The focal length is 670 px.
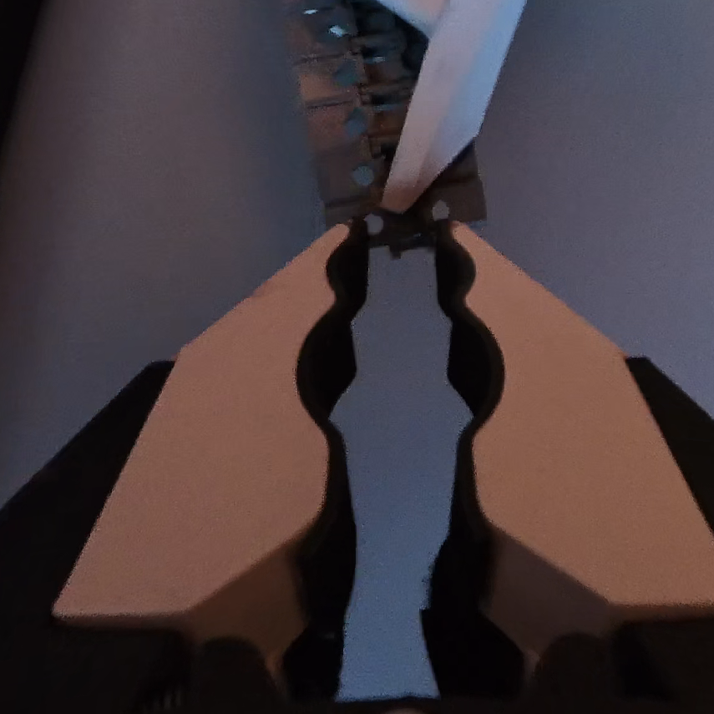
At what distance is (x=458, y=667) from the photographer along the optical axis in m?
0.203

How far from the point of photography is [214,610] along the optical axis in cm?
6.9

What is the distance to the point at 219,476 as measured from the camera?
81 millimetres

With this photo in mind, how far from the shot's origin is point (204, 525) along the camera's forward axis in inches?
2.99

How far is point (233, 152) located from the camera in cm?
18.6

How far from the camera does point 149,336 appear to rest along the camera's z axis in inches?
7.12

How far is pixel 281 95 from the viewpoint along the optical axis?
0.622 ft
